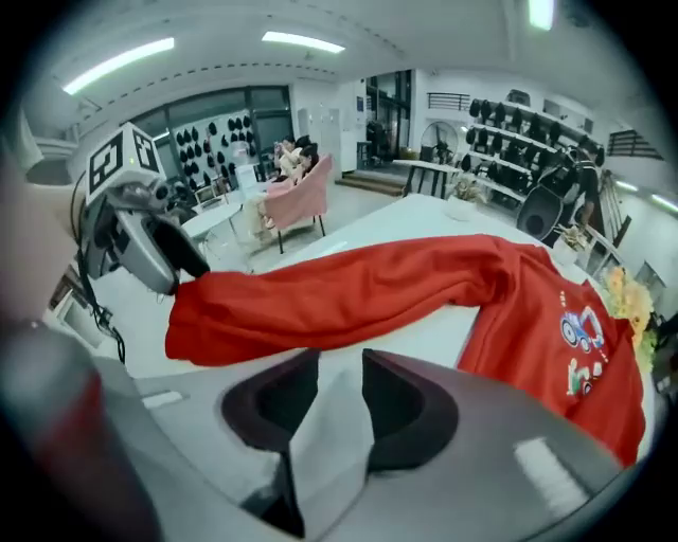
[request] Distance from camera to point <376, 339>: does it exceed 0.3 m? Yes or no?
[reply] no
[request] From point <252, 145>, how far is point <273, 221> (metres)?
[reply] 2.82 m
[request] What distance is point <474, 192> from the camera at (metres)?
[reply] 0.23 m
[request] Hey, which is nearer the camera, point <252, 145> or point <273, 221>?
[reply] point <273, 221>
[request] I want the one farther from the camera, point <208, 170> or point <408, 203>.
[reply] point <208, 170>
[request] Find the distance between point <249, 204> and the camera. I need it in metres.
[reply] 1.43 m
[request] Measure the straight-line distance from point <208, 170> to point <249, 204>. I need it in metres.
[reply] 2.43 m
